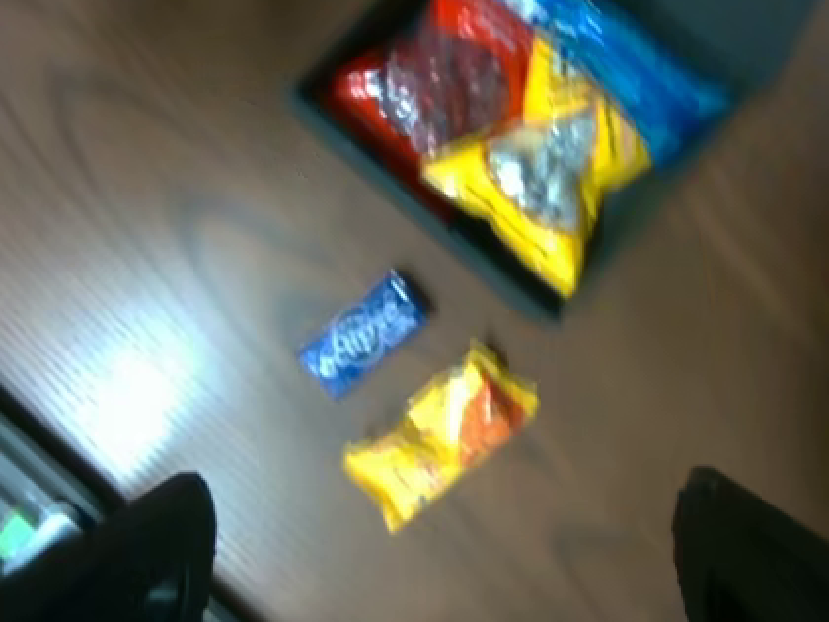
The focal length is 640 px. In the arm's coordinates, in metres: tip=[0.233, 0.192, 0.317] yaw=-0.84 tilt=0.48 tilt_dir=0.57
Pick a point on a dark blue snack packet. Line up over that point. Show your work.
Dark blue snack packet: at (387, 316)
Spot straight below the gripper: (402, 361)
Gap right in the picture ≈ -0.009 m
Gap up in the picture ≈ 0.029 m
Picture right, in the arm's axes = (cos(yaw), sin(yaw)) = (cos(-0.84), sin(-0.84)) = (0.667, -0.745)
Picture up, in the arm's axes = (-sin(yaw), cos(yaw)) = (0.745, 0.667)
Move = gap right × picture right + gap up × picture up = -0.009 × (0.667, -0.745) + 0.029 × (0.745, 0.667) = (0.016, 0.026) m
Goal = tip + move = (0.233, 0.192) + (0.016, 0.026) = (0.249, 0.218) m
Length of the move = √(0.016² + 0.026²) = 0.031 m
Lined up to begin with (within 0.02 m)? 0.031 ≥ 0.02, so no
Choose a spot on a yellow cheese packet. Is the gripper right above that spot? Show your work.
Yellow cheese packet: at (474, 405)
Spot straight below the gripper: (402, 361)
Gap right in the picture ≈ 0.045 m
Gap up in the picture ≈ -0.025 m
Picture right, in the arm's axes = (cos(yaw), sin(yaw)) = (cos(-0.84), sin(-0.84)) = (0.667, -0.745)
Picture up, in the arm's axes = (-sin(yaw), cos(yaw)) = (0.745, 0.667)
Move = gap right × picture right + gap up × picture up = 0.045 × (0.667, -0.745) + (-0.025) × (0.745, 0.667) = (0.011, -0.050) m
Goal = tip + move = (0.233, 0.192) + (0.011, -0.050) = (0.244, 0.142) m
Length of the move = √(0.011² + (-0.050)²) = 0.051 m
Lined up (within 0.02 m)? 0.051 ≥ 0.02, so no
